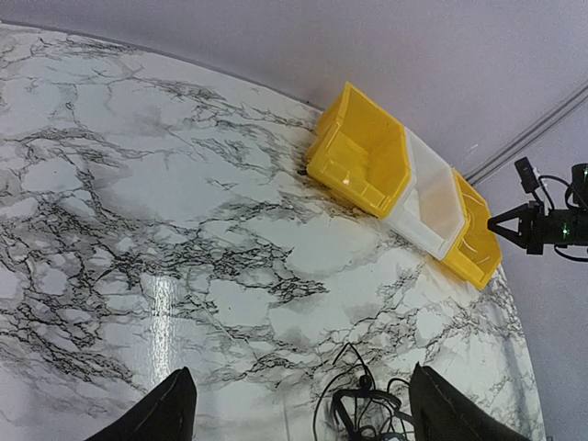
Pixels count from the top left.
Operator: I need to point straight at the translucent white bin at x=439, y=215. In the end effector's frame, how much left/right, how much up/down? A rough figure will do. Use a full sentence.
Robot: Move the gripper 22 cm to the right and 9 cm down.
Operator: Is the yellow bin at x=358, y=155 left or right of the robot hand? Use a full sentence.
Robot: The yellow bin at x=358, y=155 is positioned to the gripper's right.
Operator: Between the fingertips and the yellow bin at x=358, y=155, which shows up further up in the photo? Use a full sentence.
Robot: In the photo, the yellow bin at x=358, y=155 appears further up.
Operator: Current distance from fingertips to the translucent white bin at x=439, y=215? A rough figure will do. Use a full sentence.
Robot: The translucent white bin at x=439, y=215 sits 43 cm from the gripper's fingertips.
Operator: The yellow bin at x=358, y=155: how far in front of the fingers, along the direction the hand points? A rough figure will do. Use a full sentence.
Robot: In the gripper's forward direction, the gap from the tips to the yellow bin at x=358, y=155 measures 43 cm.
